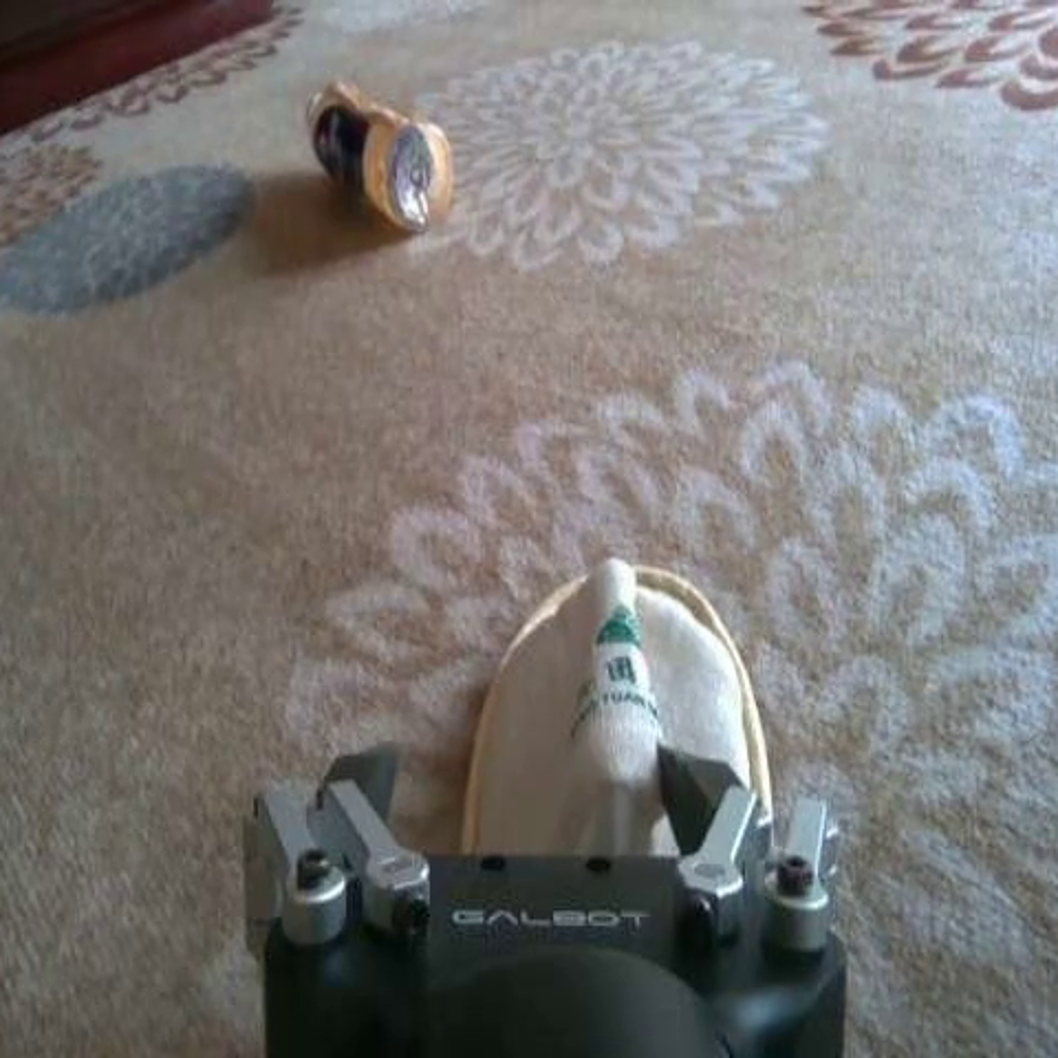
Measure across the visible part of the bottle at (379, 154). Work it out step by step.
Actual size ≈ 6.9 cm
Opposite edges: (354, 188), (408, 118)
Apparent size = sqrt((408 - 354)^2 + (188 - 118)^2) = 88 px
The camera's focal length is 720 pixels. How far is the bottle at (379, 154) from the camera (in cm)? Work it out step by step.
Distance from the camera = focal length * actual size / apparent size = 720 * 6.9 / 88 = 56.5 cm
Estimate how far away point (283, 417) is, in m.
0.449
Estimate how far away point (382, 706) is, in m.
0.305
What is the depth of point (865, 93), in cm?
65.2
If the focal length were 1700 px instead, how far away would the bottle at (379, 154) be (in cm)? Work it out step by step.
Distance from the camera = focal length * actual size / apparent size = 1700 * 6.9 / 88 = 133.3 cm
